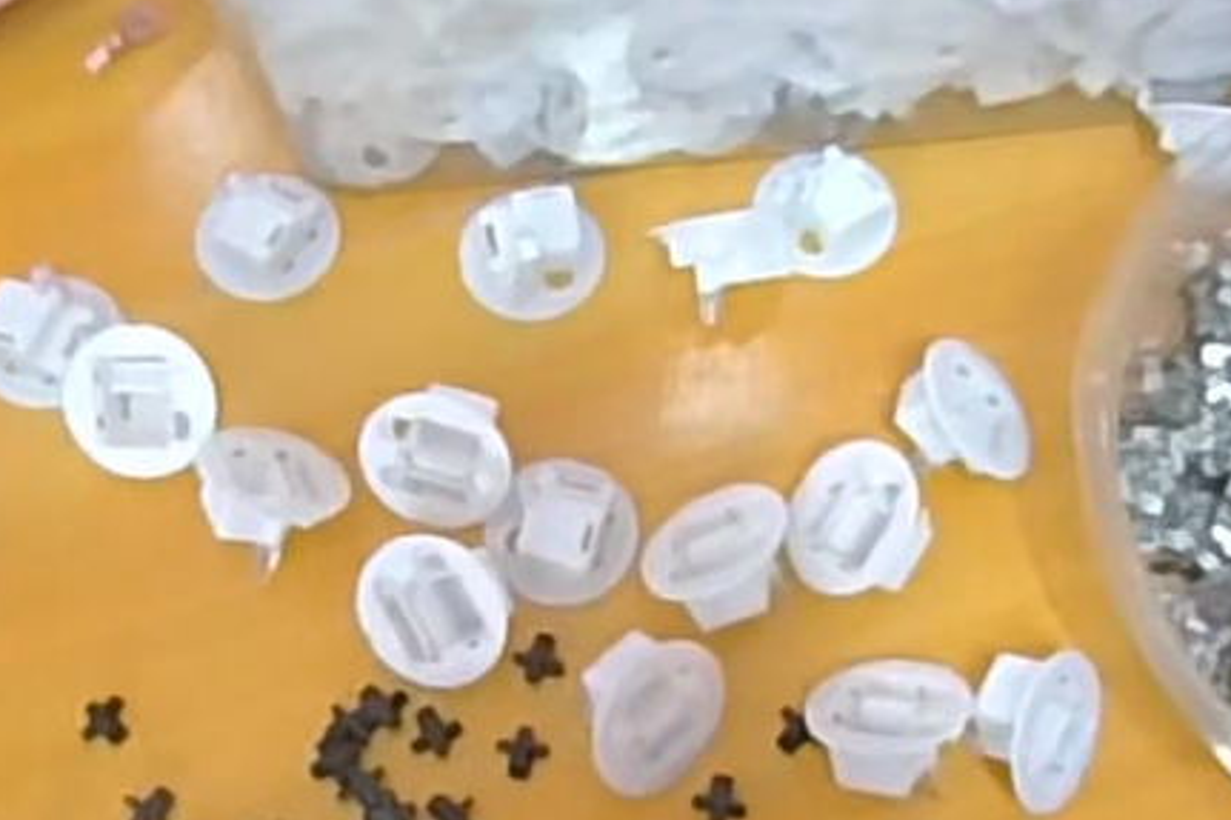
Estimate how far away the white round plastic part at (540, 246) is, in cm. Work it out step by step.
Edges: (456, 257), (606, 257)
Actual size ≈ 3.4 cm
Apparent size = 606 − 456 = 150 px
Focal length ≈ 1910 px
Depth = focal length × actual size / apparent size = 1910 × 3.4 / 150 = 43.3 cm
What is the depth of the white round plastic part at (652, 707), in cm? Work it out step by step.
Edges: (642, 632), (642, 802)
Actual size ≈ 3.5 cm
Apparent size = 802 − 632 = 170 px
Depth = focal length × actual size / apparent size = 1910 × 3.5 / 170 = 39.3 cm
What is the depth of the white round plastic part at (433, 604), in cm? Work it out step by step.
Edges: (433, 534), (433, 695)
Actual size ≈ 3.4 cm
Apparent size = 695 − 534 = 161 px
Depth = focal length × actual size / apparent size = 1910 × 3.4 / 161 = 40.3 cm
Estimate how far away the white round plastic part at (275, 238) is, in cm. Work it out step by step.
Edges: (193, 238), (340, 238)
Actual size ≈ 3.4 cm
Apparent size = 340 − 193 = 147 px
Depth = focal length × actual size / apparent size = 1910 × 3.4 / 147 = 44.2 cm
